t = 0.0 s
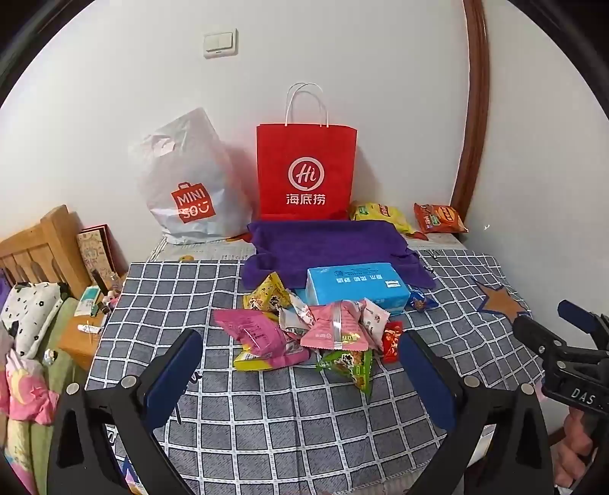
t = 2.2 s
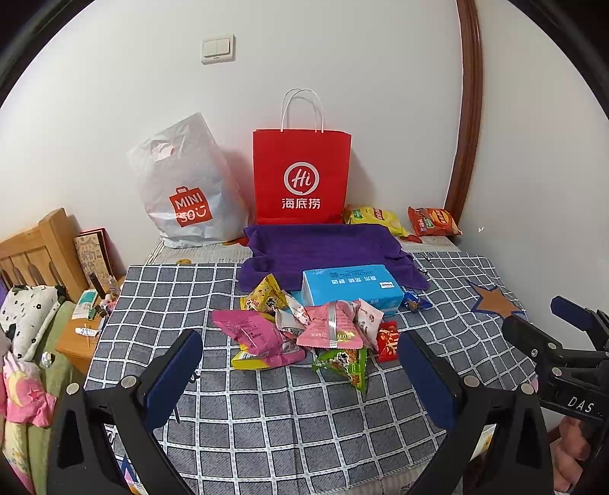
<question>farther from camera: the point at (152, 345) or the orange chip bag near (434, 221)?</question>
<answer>The orange chip bag near (434, 221) is more distant.</answer>
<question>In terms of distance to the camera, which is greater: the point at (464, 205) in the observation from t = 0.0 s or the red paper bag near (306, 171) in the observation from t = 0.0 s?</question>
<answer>I think the point at (464, 205) in the observation from t = 0.0 s.</answer>
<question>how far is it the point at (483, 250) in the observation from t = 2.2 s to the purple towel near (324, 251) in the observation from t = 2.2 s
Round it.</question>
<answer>Approximately 57 cm.</answer>
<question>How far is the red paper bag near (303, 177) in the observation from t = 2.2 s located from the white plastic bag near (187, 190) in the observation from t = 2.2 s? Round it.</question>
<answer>Close to 27 cm.</answer>
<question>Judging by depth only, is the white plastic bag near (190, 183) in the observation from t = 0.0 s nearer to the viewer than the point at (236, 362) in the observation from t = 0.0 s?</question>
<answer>no</answer>
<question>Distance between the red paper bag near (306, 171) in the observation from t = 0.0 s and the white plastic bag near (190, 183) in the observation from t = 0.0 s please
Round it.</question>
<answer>Around 27 cm, point to point.</answer>
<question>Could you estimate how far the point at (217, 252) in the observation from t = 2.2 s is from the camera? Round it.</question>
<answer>Its depth is about 54 cm.</answer>
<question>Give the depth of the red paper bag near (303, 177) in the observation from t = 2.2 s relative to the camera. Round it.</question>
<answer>Around 53 cm.</answer>
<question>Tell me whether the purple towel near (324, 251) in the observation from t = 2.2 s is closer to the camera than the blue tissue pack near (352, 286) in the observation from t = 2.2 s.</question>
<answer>no</answer>
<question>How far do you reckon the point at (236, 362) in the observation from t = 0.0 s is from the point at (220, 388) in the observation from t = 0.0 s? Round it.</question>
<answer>My estimate is 5 cm.</answer>
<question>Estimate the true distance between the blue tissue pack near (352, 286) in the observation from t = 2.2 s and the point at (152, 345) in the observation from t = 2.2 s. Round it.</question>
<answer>Roughly 34 cm.</answer>
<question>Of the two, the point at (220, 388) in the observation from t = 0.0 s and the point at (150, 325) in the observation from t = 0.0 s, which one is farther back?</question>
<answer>Looks like the point at (150, 325) in the observation from t = 0.0 s.</answer>
